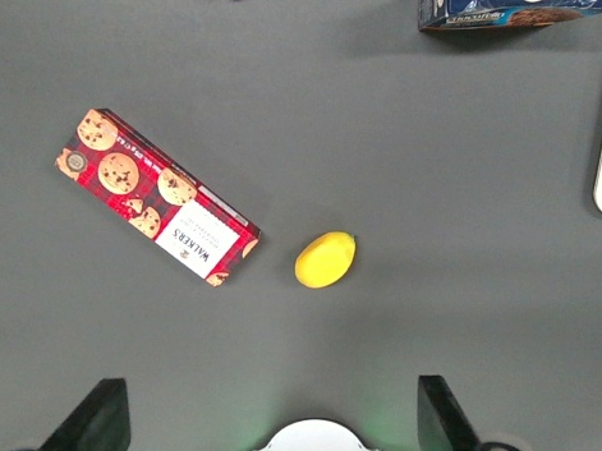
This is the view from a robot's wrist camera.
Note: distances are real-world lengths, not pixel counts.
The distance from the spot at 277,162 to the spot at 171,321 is 25 cm.
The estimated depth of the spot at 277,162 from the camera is 56 cm.
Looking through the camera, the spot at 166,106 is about 54 cm away.
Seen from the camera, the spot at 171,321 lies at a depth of 63 cm.
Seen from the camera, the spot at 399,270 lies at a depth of 60 cm.
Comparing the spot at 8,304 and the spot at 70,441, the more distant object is the spot at 8,304.
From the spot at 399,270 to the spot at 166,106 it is 33 cm.
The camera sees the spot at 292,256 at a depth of 60 cm.
